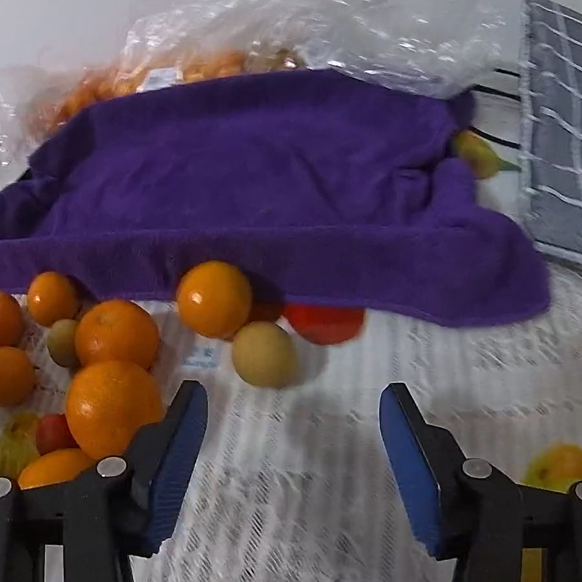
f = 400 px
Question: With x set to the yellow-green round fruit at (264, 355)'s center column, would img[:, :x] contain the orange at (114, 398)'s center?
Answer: yes

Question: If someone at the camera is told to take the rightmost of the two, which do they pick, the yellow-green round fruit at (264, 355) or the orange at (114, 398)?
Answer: the yellow-green round fruit

